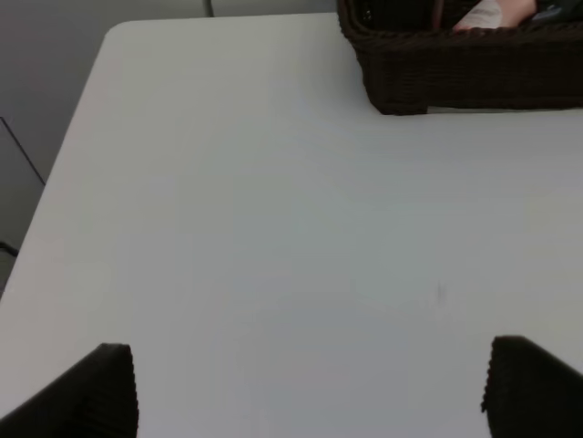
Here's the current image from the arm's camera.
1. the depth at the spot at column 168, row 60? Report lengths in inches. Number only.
24.4
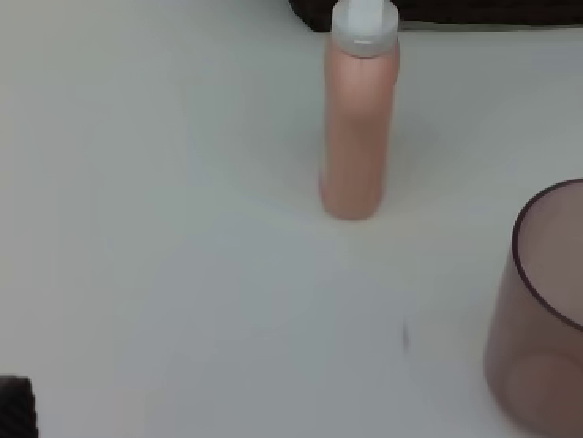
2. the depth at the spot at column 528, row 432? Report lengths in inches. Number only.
16.0
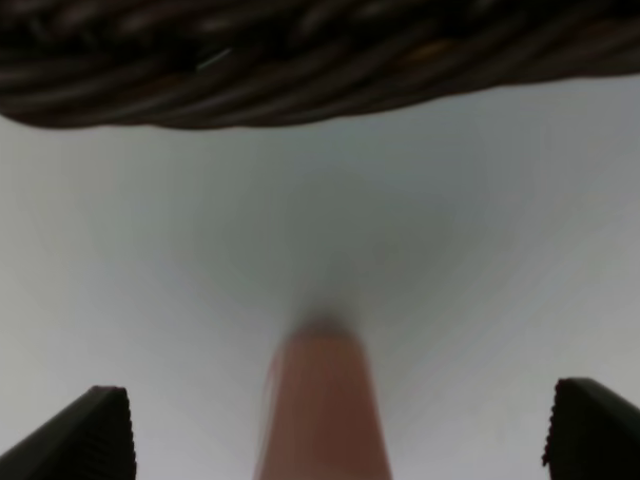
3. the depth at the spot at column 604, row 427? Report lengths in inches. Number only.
4.0
